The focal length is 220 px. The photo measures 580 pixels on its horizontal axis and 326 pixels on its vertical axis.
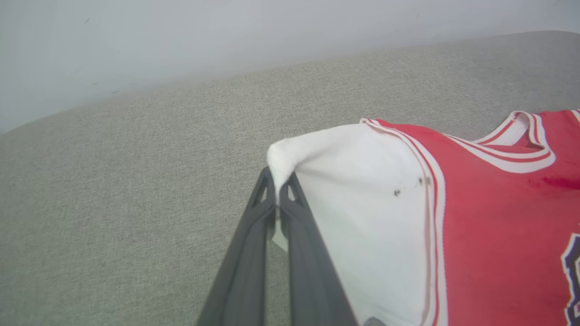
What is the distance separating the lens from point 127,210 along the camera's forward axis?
0.198 m

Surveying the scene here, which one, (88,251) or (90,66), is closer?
(88,251)

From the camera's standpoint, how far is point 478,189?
0.183m

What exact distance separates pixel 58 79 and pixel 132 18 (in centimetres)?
19.2

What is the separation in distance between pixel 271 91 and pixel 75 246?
25.0 centimetres

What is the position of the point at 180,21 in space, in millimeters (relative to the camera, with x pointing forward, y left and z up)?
(362, 179, 225)

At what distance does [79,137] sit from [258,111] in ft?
0.705

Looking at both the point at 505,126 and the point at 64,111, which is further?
the point at 64,111

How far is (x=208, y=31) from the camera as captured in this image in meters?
0.388

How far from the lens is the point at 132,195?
20.6 cm

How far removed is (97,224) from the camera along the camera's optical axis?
19.2 centimetres

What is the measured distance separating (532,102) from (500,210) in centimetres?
20.3

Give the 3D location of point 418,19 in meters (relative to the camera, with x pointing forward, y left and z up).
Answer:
(0.471, -0.283, 0.300)

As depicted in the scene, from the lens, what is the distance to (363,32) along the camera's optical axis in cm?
46.5

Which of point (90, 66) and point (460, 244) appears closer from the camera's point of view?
point (460, 244)

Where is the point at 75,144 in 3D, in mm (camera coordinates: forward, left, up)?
(249, 246, 14)

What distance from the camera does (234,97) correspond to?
0.284 meters

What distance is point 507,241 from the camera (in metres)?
0.162

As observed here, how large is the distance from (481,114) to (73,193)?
0.451 m

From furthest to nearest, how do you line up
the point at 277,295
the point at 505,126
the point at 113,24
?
1. the point at 113,24
2. the point at 505,126
3. the point at 277,295

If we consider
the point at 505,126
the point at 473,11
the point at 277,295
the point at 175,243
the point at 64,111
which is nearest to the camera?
the point at 277,295

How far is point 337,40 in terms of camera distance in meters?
0.464
